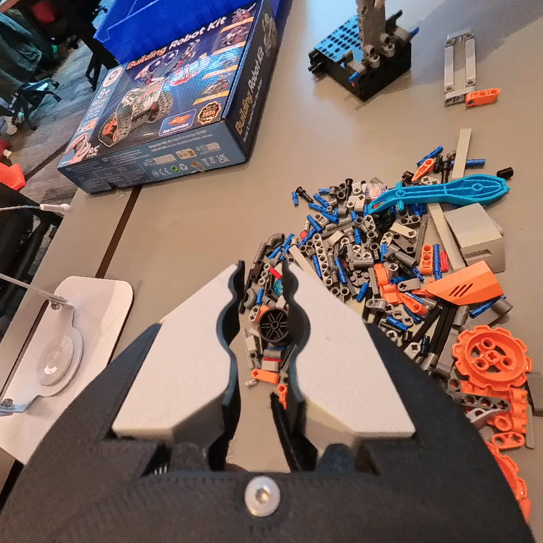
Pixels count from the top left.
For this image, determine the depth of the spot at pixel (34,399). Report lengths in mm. 335 mm
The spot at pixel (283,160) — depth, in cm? 34.7 cm
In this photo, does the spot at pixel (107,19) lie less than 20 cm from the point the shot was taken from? no
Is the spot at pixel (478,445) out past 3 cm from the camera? yes
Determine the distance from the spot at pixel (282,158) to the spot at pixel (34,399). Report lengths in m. 0.420 m
